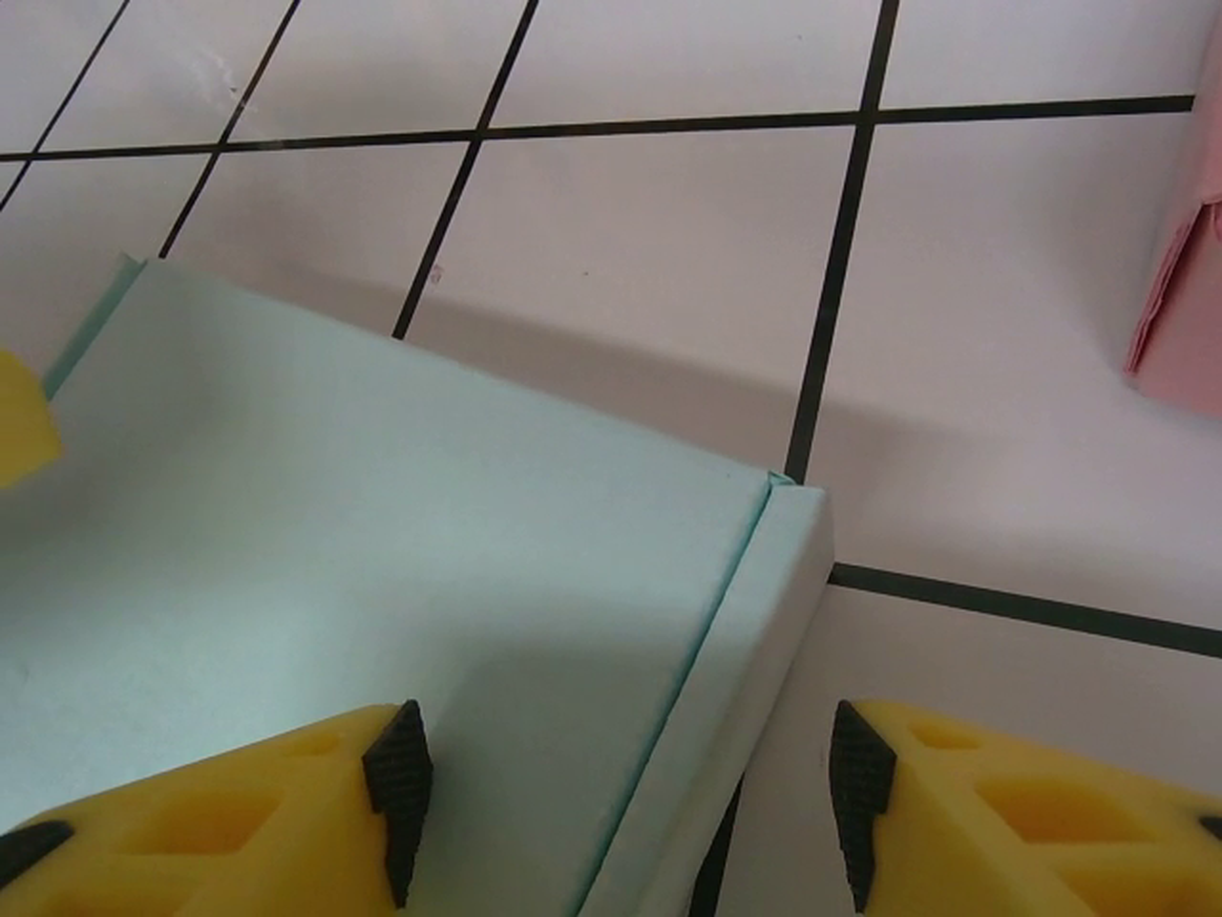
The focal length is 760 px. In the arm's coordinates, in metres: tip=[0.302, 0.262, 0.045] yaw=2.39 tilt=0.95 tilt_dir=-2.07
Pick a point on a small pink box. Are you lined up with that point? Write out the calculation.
Small pink box: pixel (1173, 363)
Where the gripper would land if lowered straight down: (627, 745)
Error right in the image ≈ 0.079 m
Error up in the image ≈ 0.052 m
Image right, in the arm's axes = (cos(yaw), sin(yaw)) = (cos(2.39), sin(2.39)) = (-0.731, 0.683)
Image up, in the arm's axes = (-sin(yaw), cos(yaw)) = (-0.683, -0.731)
Move = error right · image right + error up · image up = 0.079 · (-0.731, 0.683) + 0.052 · (-0.683, -0.731) = (-0.093, 0.016) m
Target = tip + move = (0.302, 0.262) + (-0.093, 0.016) = (0.209, 0.278) m
Length of the move = √((-0.093)² + 0.016²) = 0.094 m
Lined up (within 0.02 m)? 0.094 ≥ 0.02, so no
